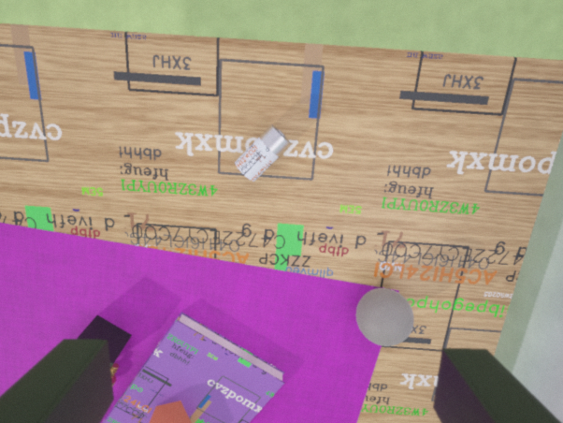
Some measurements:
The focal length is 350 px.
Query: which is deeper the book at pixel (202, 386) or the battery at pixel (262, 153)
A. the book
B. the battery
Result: A. the book
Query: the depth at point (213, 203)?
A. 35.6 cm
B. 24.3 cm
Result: A. 35.6 cm
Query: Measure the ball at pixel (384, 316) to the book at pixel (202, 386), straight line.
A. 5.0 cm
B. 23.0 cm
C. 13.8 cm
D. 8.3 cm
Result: B. 23.0 cm
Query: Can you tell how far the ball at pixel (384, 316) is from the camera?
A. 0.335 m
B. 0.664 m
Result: A. 0.335 m
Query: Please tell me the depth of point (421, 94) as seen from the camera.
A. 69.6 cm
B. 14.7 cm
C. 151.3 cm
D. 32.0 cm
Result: D. 32.0 cm
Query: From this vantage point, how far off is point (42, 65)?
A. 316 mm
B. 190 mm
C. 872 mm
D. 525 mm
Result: A. 316 mm
